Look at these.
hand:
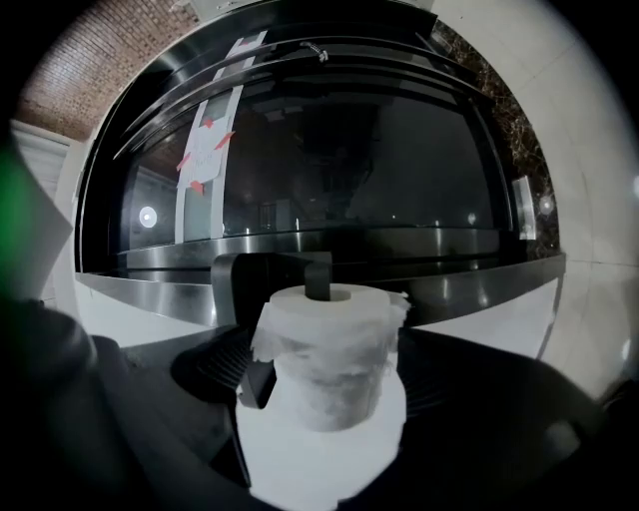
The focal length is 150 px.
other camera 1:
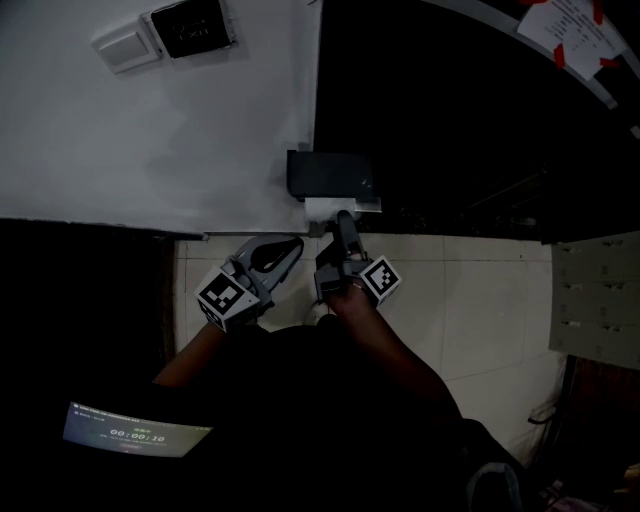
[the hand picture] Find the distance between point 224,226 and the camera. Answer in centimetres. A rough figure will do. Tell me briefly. 43 centimetres from the camera.
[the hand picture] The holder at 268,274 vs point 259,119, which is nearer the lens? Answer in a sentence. It's the holder at 268,274.
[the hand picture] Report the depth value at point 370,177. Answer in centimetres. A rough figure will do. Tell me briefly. Somewhere near 40 centimetres.
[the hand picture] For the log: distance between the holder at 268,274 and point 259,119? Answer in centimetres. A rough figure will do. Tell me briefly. About 59 centimetres.
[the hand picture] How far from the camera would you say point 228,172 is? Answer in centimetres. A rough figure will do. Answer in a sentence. Point 228,172 sits about 43 centimetres away.
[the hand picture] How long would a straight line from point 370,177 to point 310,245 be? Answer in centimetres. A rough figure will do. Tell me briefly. Around 26 centimetres.
